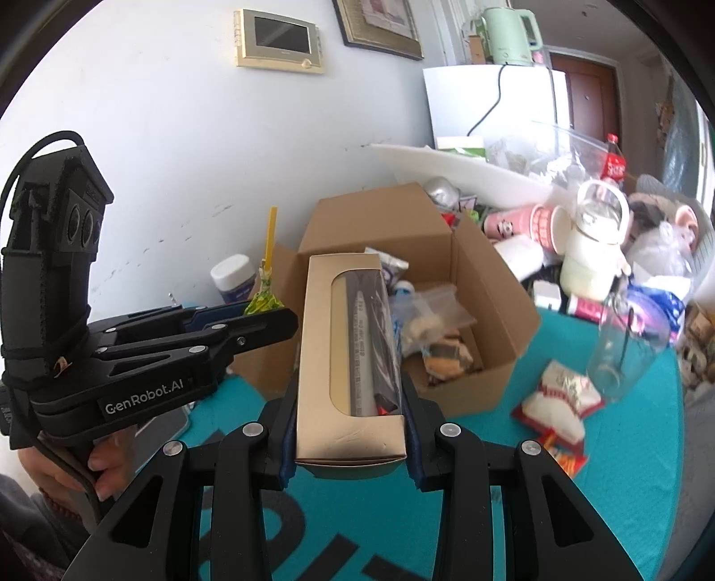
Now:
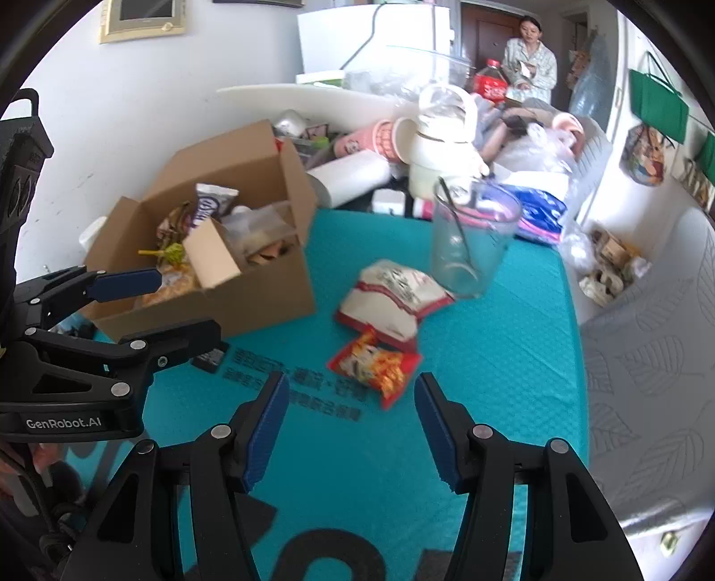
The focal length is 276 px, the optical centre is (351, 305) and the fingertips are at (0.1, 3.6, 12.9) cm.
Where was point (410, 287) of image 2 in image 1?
[576, 391]
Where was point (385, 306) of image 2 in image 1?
[563, 411]
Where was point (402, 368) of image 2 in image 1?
[574, 468]
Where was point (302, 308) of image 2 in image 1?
[487, 404]
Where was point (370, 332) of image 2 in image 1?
[552, 435]
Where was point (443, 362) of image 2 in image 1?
[593, 459]
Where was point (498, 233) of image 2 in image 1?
[646, 344]
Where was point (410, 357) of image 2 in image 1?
[579, 459]
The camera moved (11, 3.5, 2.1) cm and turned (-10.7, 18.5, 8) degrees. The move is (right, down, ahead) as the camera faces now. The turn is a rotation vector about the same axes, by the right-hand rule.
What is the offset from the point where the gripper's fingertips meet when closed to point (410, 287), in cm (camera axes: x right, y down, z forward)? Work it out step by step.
Match in image 1: (576, 391)
Lens distortion: too large to triangulate
Estimated depth ≈ 26.6 cm
Right of the camera = (x - centre x) · depth / focal length = (410 - 351) · 26.6 / 276 = 5.7 cm
Down from the camera = (y - centre y) · depth / focal length = (287 - 305) · 26.6 / 276 = -1.7 cm
Offset = (right, down, depth) - fingertips = (5.7, -1.7, 26.6) - (0.1, 3.6, 12.9) = (5.6, -5.3, 13.7) cm
Between the fingers? no
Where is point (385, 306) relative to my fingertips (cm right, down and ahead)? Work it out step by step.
Match in image 1: (563, 411)
Lens distortion: too large to triangulate
Estimated depth ≈ 24.0 cm
Right of the camera = (x - centre x) · depth / focal length = (385 - 351) · 24.0 / 276 = 3.0 cm
Down from the camera = (y - centre y) · depth / focal length = (306 - 305) · 24.0 / 276 = 0.1 cm
Offset = (right, down, depth) - fingertips = (3.0, 0.1, 24.0) - (0.1, 3.6, 12.9) = (2.9, -3.5, 11.1) cm
Between the fingers? no
